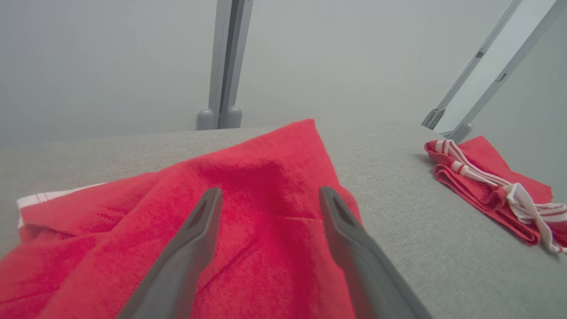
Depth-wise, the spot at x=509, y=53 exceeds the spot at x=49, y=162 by 27.9 inches.
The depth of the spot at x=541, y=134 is 32.7 inches.
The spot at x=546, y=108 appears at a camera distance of 32.2 inches.
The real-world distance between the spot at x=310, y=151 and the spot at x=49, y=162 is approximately 9.0 inches.
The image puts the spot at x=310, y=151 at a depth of 5.2 inches.
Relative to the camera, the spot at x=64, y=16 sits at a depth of 13.7 inches.
